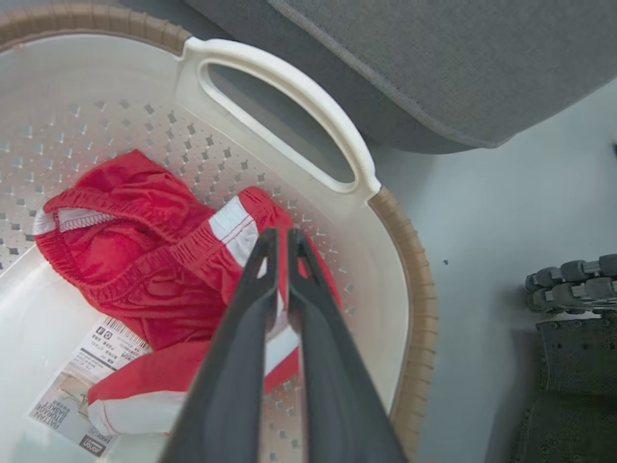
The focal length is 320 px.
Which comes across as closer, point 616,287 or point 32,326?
point 32,326

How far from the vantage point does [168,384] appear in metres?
0.160

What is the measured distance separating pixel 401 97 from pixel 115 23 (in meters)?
0.200

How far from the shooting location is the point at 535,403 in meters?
0.350

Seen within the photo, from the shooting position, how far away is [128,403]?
16.6cm

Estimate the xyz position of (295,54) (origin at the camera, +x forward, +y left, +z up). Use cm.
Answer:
(26.0, 1.0, 14.8)

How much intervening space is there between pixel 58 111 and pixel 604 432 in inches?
18.31

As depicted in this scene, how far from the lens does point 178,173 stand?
0.217 metres

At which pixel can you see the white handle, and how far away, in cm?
(195, 59), 13.8 cm

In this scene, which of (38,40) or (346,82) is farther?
(346,82)

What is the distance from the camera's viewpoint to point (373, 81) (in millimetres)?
246

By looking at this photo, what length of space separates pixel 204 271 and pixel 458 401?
12.40 inches

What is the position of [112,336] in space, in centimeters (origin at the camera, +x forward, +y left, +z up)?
(20.8, 13.6, -7.4)

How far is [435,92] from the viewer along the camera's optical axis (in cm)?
23.6

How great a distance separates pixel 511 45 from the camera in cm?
19.7

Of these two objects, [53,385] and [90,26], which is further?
[53,385]

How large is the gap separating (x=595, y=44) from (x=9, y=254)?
37.6 centimetres

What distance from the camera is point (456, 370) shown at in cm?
35.5

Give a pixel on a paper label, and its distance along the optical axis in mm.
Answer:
(83, 386), 192 mm
